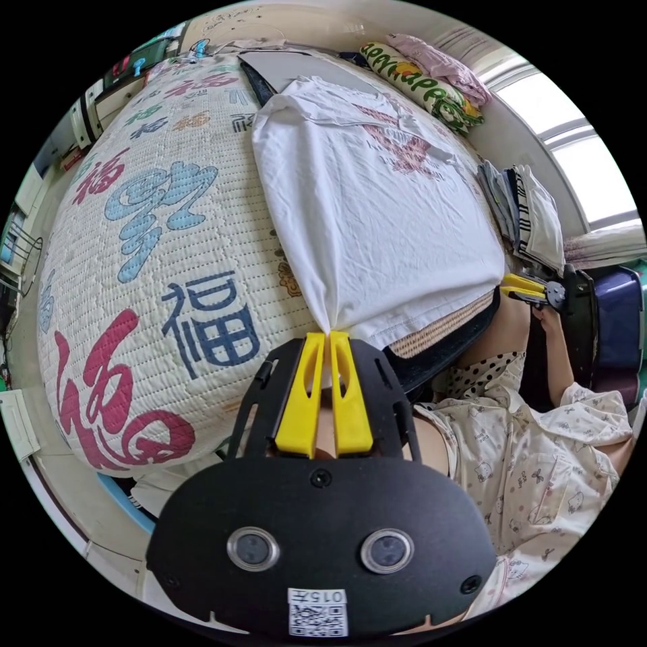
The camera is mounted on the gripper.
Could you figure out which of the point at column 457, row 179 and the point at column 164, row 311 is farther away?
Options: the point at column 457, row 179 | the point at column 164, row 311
the point at column 457, row 179
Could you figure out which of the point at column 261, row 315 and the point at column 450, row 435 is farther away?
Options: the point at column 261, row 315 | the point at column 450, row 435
the point at column 450, row 435
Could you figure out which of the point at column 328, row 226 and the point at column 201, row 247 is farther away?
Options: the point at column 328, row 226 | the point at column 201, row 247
the point at column 328, row 226
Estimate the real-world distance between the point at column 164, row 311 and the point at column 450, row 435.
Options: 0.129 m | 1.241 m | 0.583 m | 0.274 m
0.583 m
